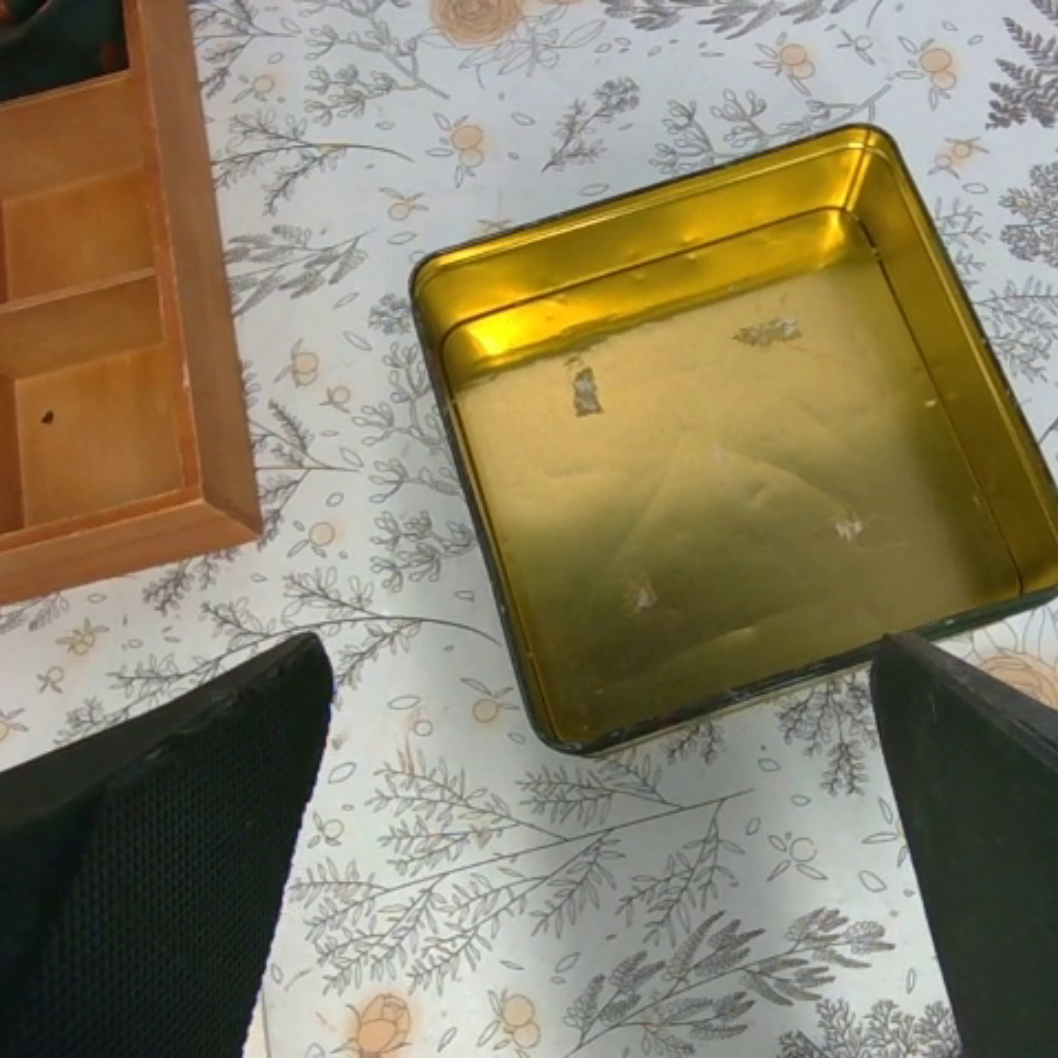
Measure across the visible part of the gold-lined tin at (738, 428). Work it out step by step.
Actual size ≈ 18.0 cm
Opposite edges: (477, 516), (987, 346)
Size in the image = √((987 - 477)² + (516 - 346)²) = 538 px
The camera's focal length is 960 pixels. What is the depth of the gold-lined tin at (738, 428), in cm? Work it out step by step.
Depth = focal length · actual size / size in the image = 960 · 18.0 / 538 = 32.1 cm
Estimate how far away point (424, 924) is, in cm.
31.3
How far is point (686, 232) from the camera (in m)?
0.347
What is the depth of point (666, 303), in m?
0.360
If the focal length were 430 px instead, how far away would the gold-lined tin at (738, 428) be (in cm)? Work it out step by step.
Depth = focal length · actual size / size in the image = 430 · 18.0 / 538 = 14.4 cm
